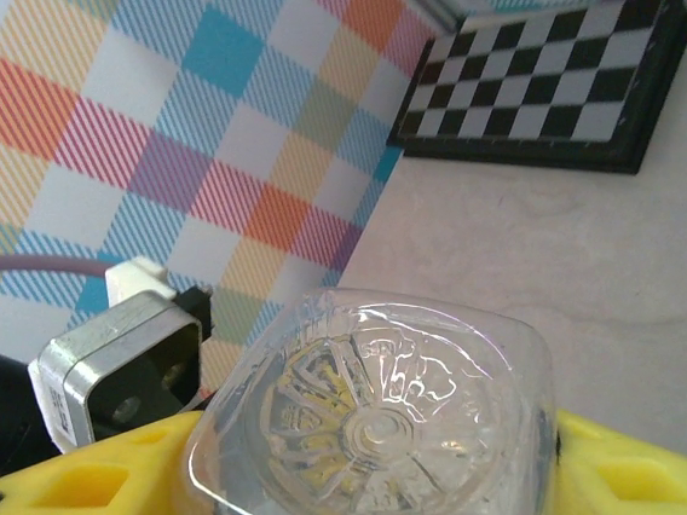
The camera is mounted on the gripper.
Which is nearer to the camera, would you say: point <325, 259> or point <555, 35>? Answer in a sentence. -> Point <555, 35> is closest.
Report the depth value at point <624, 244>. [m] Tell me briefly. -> 0.456 m.
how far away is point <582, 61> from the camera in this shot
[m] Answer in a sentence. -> Point <582, 61> sits about 0.508 m away.
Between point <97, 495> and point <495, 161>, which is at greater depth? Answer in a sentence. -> Point <495, 161> sits farther back.
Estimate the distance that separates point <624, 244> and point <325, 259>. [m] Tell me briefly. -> Best guess: 0.477 m.
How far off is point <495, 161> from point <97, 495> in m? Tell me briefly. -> Estimated: 0.594 m.
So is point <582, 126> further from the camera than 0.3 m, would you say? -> Yes
